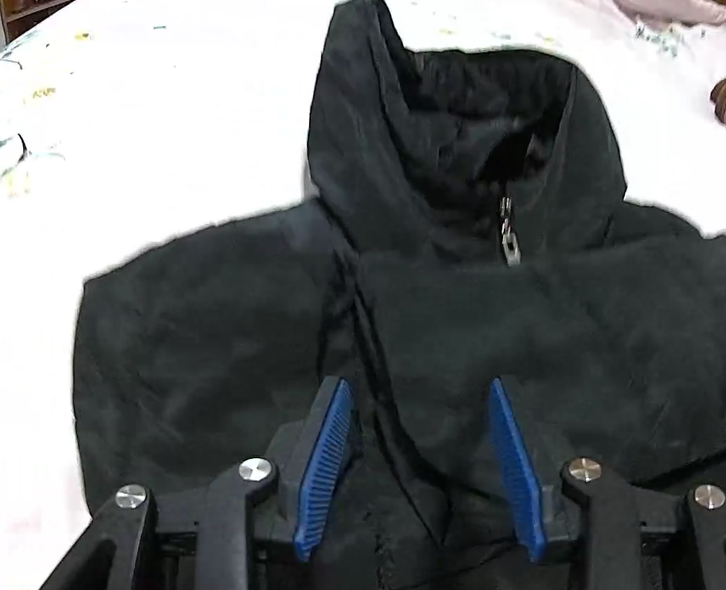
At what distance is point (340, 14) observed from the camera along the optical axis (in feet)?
0.95

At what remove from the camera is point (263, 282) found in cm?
18.8

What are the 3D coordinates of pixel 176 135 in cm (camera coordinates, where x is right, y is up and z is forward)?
(-16.8, 13.7, 33.6)

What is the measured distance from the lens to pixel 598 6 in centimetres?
92.2

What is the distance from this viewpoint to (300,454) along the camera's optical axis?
8.6 cm

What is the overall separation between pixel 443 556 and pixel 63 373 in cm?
21.5

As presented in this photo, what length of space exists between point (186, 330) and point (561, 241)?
0.23m

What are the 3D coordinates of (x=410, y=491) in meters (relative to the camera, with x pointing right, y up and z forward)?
(0.016, -0.074, 0.150)

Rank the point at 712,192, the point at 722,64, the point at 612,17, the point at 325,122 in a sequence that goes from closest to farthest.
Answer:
the point at 325,122 < the point at 712,192 < the point at 722,64 < the point at 612,17

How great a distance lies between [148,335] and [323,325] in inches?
3.06

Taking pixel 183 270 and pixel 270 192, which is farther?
pixel 270 192

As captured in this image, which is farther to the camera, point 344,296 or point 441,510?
point 344,296

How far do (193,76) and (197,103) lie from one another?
71mm

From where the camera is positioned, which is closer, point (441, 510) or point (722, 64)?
point (441, 510)

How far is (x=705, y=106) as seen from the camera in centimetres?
61.2

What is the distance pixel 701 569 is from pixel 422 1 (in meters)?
0.94

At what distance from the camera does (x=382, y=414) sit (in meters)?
0.17

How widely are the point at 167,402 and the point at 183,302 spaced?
4.6cm

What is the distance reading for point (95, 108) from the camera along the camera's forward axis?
1.150 ft

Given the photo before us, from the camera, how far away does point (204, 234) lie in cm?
21.0

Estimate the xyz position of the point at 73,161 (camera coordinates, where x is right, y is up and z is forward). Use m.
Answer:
(-0.254, 0.109, 0.298)

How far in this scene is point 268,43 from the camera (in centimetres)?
48.9

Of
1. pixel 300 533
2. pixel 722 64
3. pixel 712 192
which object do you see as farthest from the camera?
pixel 722 64
